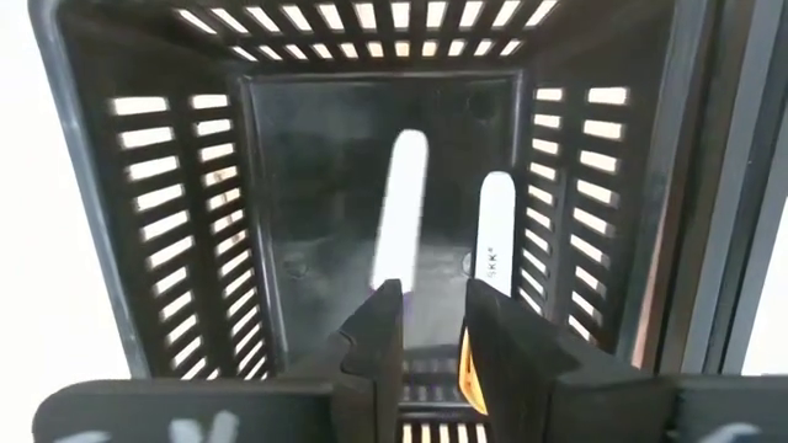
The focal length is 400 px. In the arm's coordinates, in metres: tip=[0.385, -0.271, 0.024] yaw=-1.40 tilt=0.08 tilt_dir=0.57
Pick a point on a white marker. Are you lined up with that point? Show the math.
White marker: at (398, 229)
Spot straight below the gripper: (428, 254)
Offset right in the picture ~ -0.011 m
Offset up in the picture ~ 0.009 m
Picture right, in the arm's axes = (cos(yaw), sin(yaw)) = (cos(-1.40), sin(-1.40)) = (0.170, -0.985)
Picture up, in the arm's axes = (-sin(yaw), cos(yaw)) = (0.985, 0.170)
Move = offset right * picture right + offset up * picture up = -0.011 * (0.170, -0.985) + 0.009 * (0.985, 0.170) = (0.007, 0.012) m
Target = tip + move = (0.385, -0.271) + (0.007, 0.012) = (0.392, -0.259) m
Length of the move = sqrt(0.007**2 + 0.012**2) = 0.014 m
Lined up (within 0.02 m)? 0.014 < 0.02, so yes
